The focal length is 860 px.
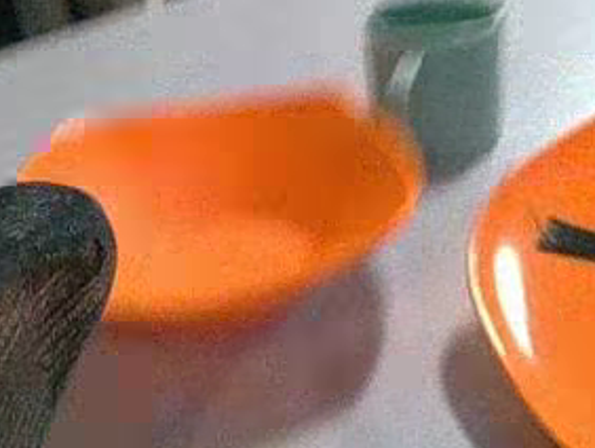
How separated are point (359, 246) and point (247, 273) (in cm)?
7.7

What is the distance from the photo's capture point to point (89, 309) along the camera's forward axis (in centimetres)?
9.8

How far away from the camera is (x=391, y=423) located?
0.31 m

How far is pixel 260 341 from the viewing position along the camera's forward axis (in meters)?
0.36

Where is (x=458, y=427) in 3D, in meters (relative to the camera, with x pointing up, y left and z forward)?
(-0.070, -0.056, 0.304)

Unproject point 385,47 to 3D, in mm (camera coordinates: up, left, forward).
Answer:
(97, -48, 462)

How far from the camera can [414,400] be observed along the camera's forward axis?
31.9cm

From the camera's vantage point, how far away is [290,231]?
1.372ft

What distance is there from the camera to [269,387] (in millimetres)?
334

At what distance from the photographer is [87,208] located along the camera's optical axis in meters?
0.09

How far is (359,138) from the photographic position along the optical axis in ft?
1.35

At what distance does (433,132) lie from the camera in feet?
1.56

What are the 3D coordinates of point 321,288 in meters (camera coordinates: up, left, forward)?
(-0.028, -0.011, 0.384)
